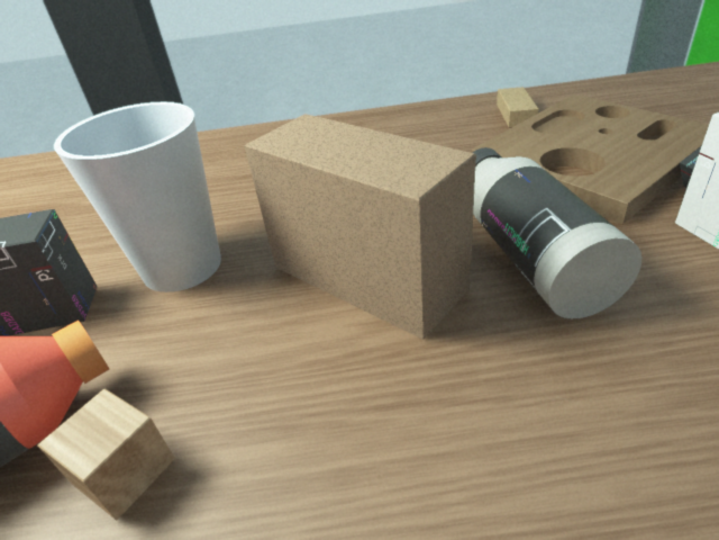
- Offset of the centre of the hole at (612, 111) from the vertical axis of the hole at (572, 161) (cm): 10.5 centimeters
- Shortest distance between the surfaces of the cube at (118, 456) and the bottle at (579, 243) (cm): 20.0 centimeters
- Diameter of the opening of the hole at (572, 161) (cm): 4.7 centimeters
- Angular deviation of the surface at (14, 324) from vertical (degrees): 0°
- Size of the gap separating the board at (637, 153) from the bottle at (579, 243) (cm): 2.3 centimeters
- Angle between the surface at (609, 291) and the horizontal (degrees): 90°
